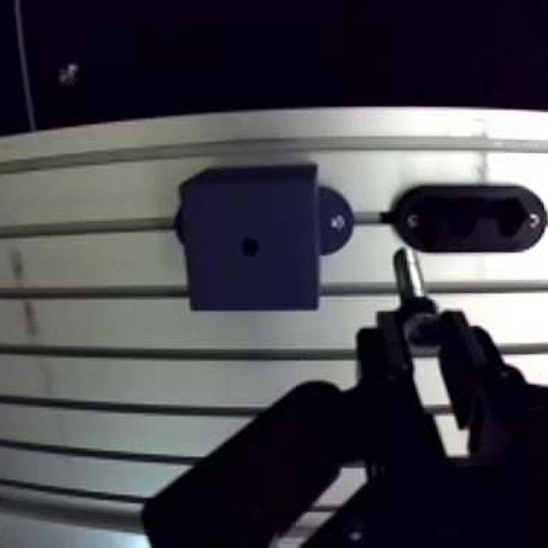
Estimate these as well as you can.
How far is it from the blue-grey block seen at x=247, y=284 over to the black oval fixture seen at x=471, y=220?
~149mm

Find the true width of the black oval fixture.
roughly 44mm

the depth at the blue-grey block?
Looks like 313mm.

